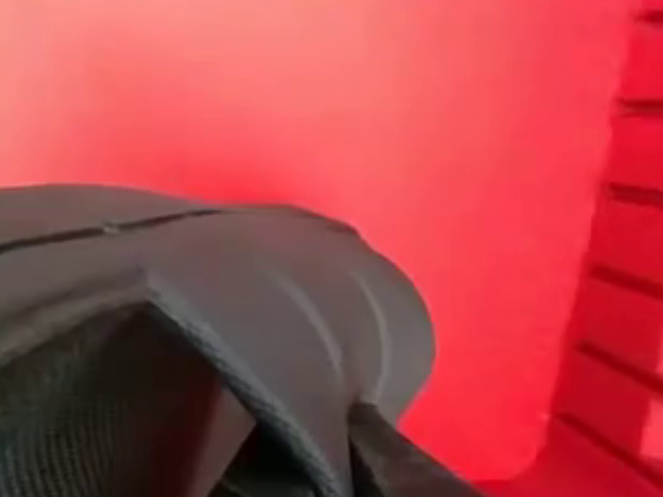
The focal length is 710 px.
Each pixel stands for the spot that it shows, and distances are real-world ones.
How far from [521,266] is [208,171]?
130mm

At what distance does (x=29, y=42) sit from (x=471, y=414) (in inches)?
8.63

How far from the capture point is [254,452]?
0.084 meters

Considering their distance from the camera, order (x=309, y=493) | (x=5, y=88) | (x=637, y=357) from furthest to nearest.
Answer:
(x=637, y=357)
(x=5, y=88)
(x=309, y=493)

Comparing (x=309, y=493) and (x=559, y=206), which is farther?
(x=559, y=206)

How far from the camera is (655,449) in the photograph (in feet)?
0.880

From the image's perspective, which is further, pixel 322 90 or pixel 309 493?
pixel 322 90

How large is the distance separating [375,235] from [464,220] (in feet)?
0.118

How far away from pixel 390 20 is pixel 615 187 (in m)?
0.112

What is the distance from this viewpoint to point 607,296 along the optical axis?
29.2 centimetres

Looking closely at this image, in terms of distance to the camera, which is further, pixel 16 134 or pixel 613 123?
pixel 613 123

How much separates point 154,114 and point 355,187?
0.077 meters

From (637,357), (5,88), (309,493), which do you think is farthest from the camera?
(637,357)

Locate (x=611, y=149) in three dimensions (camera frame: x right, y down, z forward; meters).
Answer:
(0.109, -0.038, 0.293)

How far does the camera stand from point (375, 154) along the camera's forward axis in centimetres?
26.6

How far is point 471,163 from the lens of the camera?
0.276 m

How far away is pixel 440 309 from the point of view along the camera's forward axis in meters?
0.284

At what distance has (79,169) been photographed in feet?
0.785

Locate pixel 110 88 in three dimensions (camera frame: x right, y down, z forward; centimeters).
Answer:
(-7.5, -5.4, 23.7)

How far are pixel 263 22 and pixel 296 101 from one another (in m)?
0.029

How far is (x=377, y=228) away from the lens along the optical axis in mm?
272

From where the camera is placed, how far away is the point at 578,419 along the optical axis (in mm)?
299

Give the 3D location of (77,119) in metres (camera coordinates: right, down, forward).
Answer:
(-0.086, -0.044, 0.236)
